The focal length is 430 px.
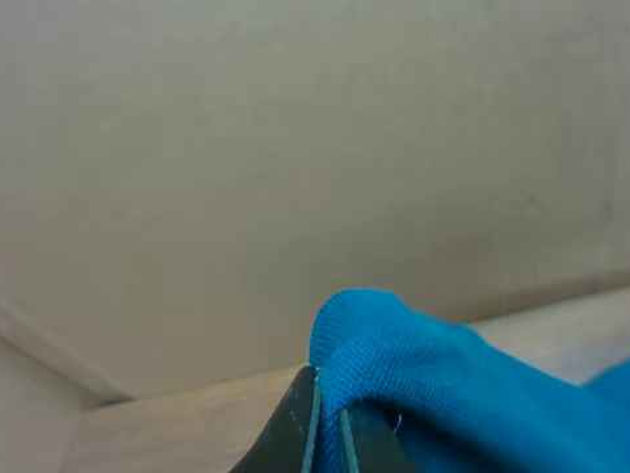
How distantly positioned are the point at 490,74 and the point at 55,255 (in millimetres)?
543

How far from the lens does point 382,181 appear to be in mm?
492

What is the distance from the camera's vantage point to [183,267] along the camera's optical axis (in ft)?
1.851

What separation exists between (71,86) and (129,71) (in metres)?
0.056

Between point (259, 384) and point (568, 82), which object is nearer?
point (568, 82)

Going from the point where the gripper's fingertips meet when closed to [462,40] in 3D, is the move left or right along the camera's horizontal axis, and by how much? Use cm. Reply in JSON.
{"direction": "right", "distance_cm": 13.6}

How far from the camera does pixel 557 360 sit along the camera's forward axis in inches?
23.32

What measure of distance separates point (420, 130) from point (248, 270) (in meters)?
0.284

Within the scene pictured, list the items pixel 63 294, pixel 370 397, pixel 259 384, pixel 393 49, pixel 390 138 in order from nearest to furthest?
pixel 370 397 → pixel 393 49 → pixel 390 138 → pixel 63 294 → pixel 259 384

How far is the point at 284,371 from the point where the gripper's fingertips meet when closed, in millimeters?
674

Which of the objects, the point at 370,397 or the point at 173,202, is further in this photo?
the point at 173,202

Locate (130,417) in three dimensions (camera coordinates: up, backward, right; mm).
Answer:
(-327, -780, -333)

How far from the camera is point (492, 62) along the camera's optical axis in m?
0.411

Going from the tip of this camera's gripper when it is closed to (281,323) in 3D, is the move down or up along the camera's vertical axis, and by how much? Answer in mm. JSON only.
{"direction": "down", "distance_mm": 101}

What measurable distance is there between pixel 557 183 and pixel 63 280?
64.4cm

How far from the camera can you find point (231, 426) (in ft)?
2.288

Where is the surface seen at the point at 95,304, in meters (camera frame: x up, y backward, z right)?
(-0.095, -0.608, -0.308)

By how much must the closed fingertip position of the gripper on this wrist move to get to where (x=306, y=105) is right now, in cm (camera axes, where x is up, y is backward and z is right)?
(16.4, -33.0, -1.1)

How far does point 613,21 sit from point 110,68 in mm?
473

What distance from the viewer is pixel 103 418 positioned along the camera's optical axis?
0.799 m

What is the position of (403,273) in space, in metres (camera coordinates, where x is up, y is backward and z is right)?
(-0.053, -0.598, 0.125)

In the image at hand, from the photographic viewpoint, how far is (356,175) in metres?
0.484

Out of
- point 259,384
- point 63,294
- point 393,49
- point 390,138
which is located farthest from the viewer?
point 259,384

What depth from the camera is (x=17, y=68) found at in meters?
0.389

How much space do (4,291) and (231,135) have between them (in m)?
0.402

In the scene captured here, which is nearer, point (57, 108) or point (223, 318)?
point (57, 108)

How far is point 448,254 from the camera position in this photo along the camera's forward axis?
1.895 ft
